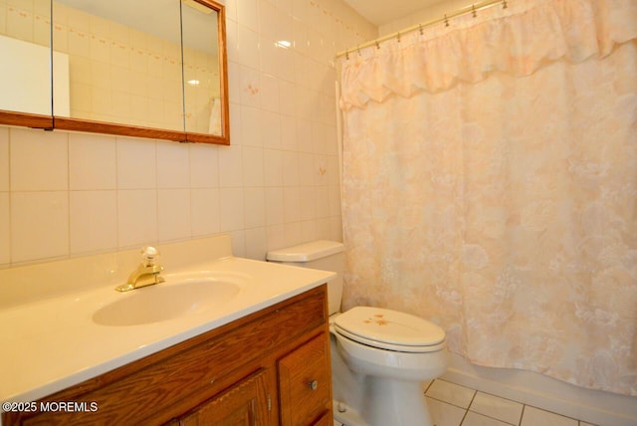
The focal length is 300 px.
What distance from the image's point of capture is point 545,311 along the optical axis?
4.38ft

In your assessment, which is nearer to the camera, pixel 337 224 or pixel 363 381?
pixel 363 381

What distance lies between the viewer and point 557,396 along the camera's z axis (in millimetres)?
1369

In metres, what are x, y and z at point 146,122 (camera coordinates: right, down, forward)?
(-0.57, -0.30, 1.00)

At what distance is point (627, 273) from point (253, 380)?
1.43 metres

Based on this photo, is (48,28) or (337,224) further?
(337,224)

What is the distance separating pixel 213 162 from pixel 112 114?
364mm

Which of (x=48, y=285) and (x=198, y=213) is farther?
(x=198, y=213)

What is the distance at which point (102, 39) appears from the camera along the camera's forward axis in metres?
0.93

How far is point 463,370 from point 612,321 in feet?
2.25

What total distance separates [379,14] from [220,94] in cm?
158

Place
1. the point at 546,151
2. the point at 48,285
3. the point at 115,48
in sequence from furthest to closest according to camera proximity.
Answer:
the point at 546,151, the point at 115,48, the point at 48,285

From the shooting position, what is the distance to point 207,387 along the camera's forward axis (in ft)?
2.02

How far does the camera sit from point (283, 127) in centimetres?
152

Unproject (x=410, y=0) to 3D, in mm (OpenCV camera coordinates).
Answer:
(611, -1411, 2016)

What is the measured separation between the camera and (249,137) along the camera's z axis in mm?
1346

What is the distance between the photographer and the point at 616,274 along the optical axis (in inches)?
46.6

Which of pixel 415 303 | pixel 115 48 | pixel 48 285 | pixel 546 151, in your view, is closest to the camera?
pixel 48 285

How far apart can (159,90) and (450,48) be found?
1.30 meters

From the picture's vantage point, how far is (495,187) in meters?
1.38

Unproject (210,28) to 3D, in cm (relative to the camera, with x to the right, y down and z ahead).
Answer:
(-43, -73, 120)

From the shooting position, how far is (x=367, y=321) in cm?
133

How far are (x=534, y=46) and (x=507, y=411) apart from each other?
162cm
